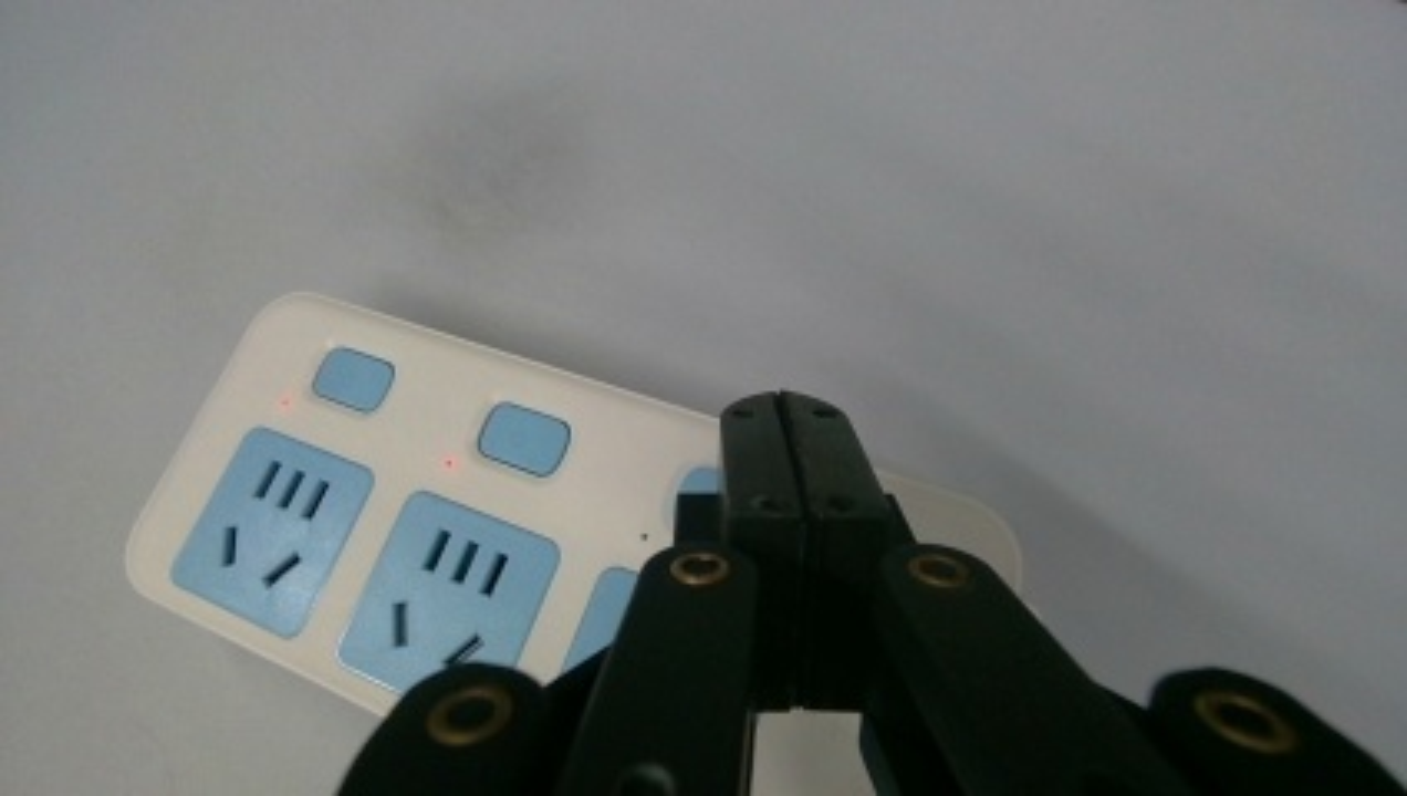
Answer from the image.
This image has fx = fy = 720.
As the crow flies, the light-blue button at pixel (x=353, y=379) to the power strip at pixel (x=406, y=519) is three centimetres.
